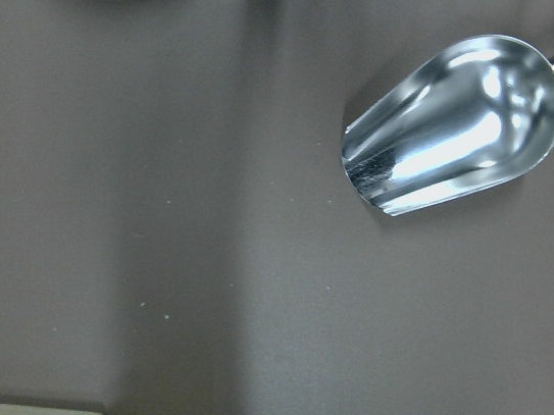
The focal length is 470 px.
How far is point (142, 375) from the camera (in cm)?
34.1
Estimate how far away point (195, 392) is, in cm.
34.3
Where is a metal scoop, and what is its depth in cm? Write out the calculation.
Location: (476, 116)
Endpoints: (477, 37), (523, 173)
Span in pixels = √((523 − 477)² + (173 − 37)²) = 144 px
Actual span ≈ 9.5 cm
Depth = focal length × actual span ÷ span in pixels = 470 × 9.5 ÷ 144 = 31.0 cm
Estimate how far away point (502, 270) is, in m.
0.350
